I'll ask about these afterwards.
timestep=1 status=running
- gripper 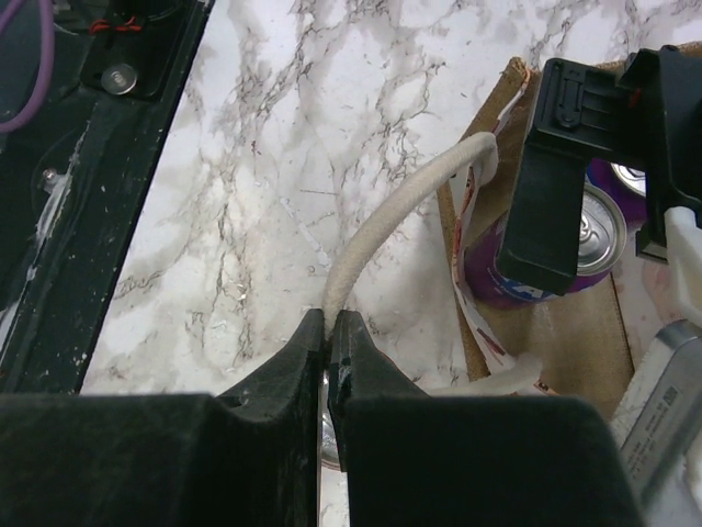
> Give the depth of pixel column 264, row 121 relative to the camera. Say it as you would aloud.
thirty-seven centimetres
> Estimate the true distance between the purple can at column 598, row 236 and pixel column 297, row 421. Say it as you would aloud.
twenty-two centimetres
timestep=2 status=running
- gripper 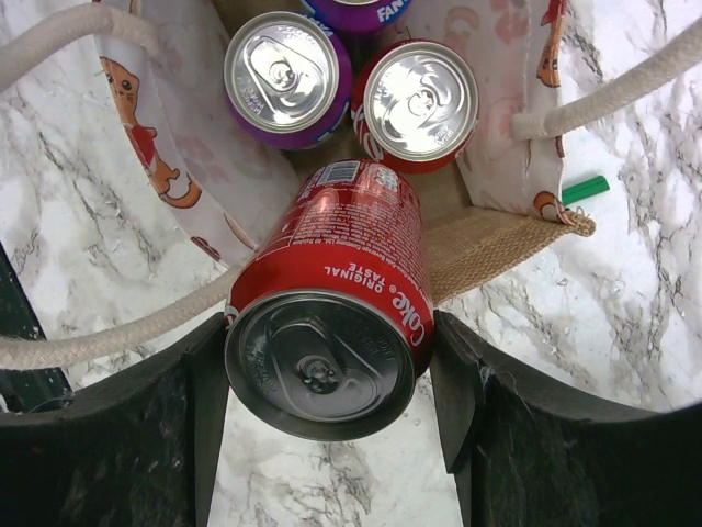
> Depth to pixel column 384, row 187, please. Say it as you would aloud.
seventeen centimetres
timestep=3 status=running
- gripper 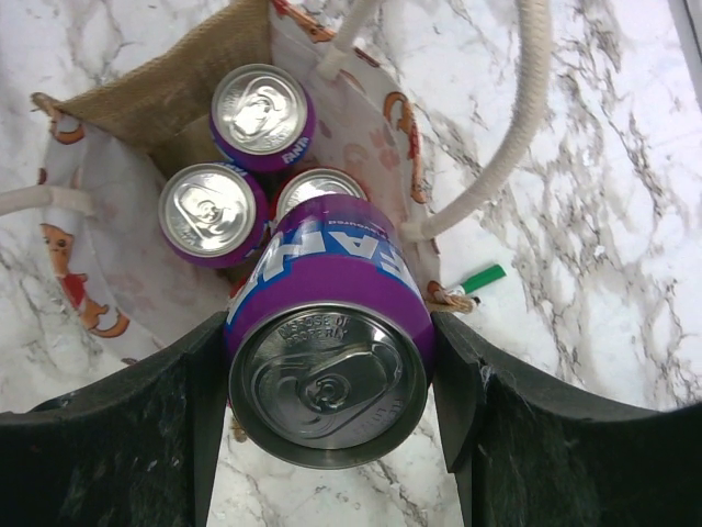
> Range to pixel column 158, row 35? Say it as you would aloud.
thirty-five centimetres
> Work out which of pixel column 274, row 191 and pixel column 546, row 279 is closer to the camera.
pixel column 274, row 191
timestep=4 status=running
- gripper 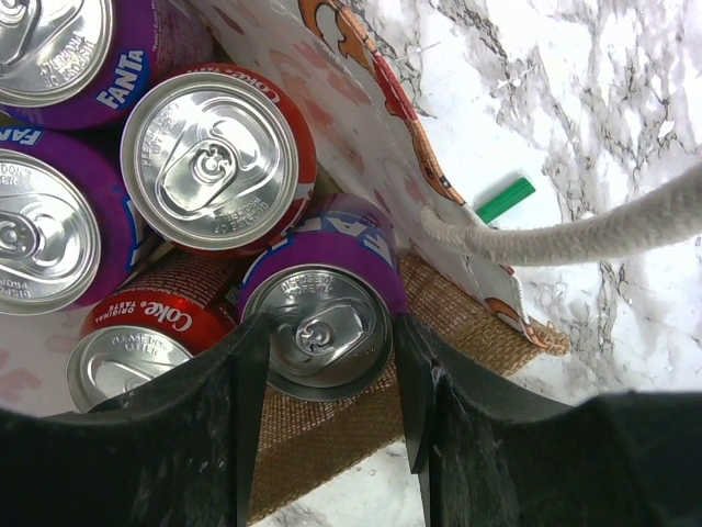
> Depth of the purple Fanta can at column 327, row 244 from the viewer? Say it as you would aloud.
fifteen centimetres
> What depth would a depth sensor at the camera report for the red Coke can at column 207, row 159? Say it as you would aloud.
thirteen centimetres
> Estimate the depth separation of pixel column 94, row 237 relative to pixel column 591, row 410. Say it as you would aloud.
ten centimetres
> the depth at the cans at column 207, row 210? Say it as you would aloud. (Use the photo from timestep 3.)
twenty-five centimetres
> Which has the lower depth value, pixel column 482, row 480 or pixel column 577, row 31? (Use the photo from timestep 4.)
pixel column 482, row 480
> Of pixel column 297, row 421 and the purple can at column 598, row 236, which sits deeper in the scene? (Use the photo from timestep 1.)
the purple can at column 598, row 236
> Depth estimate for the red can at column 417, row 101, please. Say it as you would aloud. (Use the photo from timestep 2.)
twenty centimetres
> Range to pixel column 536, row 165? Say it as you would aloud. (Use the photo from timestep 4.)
twenty-seven centimetres
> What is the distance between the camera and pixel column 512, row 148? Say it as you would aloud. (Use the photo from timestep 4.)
twenty-seven centimetres
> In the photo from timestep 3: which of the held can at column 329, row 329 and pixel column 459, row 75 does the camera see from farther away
pixel column 459, row 75
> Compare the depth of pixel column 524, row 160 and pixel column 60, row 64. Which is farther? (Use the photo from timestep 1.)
pixel column 60, row 64
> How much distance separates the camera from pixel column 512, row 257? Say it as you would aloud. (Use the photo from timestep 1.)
twelve centimetres
